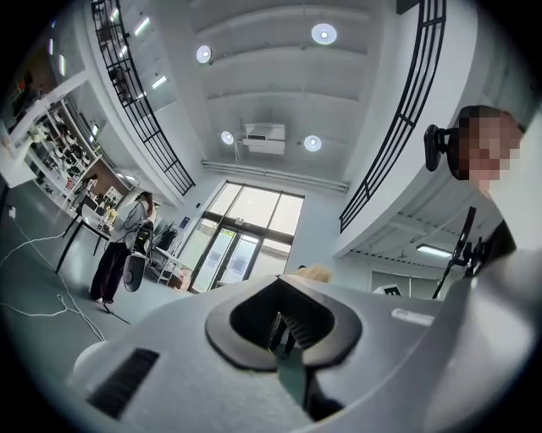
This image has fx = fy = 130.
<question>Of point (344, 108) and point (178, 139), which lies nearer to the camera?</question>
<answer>point (344, 108)</answer>
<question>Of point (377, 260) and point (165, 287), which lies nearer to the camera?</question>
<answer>point (165, 287)</answer>
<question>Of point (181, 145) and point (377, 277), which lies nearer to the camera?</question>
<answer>point (377, 277)</answer>
